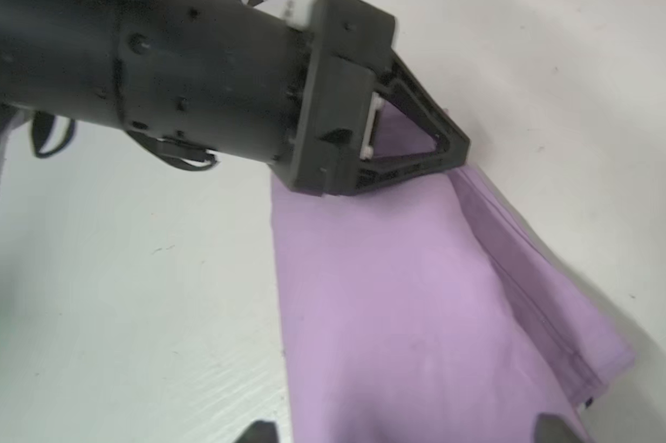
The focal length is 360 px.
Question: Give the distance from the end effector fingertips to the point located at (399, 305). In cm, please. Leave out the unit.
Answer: 6

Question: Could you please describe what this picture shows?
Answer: A black robot arm with a gripper reaches over a piece of light purple fabric lying on a white surface.

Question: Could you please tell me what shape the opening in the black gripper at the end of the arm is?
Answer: Roughly triangular

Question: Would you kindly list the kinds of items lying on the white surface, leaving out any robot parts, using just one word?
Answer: Fabric

